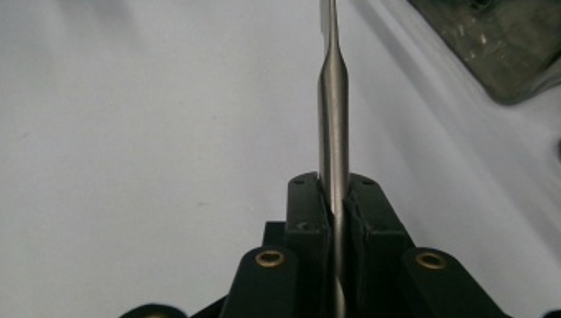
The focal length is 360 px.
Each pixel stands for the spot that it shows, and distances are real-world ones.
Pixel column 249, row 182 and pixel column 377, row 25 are 4.6 inches apart.
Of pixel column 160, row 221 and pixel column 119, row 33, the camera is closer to pixel column 160, row 221.
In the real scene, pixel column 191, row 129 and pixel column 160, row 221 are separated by 2.0 inches, point to point.
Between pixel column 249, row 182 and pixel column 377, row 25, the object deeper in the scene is pixel column 377, row 25.
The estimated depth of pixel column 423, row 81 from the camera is 7.3 inches.
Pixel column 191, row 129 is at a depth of 7.6 inches.
